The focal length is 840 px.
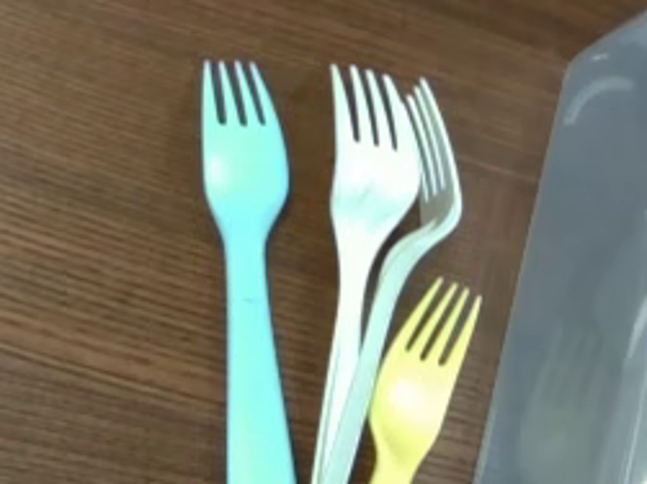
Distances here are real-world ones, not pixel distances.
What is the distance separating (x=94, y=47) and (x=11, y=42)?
2.4 cm

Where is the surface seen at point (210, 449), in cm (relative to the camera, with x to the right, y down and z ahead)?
(-3.3, 6.0, 23.8)

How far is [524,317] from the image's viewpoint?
28.9 cm

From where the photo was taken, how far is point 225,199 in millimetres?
244

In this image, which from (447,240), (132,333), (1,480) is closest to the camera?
(1,480)

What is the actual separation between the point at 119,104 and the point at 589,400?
18.0 centimetres

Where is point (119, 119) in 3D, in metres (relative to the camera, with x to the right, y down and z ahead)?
(-0.060, -0.036, 0.245)

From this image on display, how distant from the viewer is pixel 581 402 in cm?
29.2

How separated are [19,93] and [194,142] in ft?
0.17

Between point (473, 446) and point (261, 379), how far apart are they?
7.5 cm

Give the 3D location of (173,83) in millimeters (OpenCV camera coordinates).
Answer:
(-45, -48, 254)

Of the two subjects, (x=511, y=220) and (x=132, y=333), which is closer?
(x=132, y=333)

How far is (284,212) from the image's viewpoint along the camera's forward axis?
0.26m

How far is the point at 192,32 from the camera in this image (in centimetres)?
25.9

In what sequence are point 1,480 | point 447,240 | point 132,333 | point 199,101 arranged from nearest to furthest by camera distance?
point 1,480, point 132,333, point 199,101, point 447,240

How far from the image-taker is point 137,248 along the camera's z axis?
240mm

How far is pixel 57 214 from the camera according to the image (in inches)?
9.12

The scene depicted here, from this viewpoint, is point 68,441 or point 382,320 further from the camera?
point 382,320

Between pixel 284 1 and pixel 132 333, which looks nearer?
pixel 132 333

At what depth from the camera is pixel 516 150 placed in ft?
0.98

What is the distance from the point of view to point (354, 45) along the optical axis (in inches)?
11.07

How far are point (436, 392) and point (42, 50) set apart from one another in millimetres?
156

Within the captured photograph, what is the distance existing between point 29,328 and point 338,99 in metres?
0.12
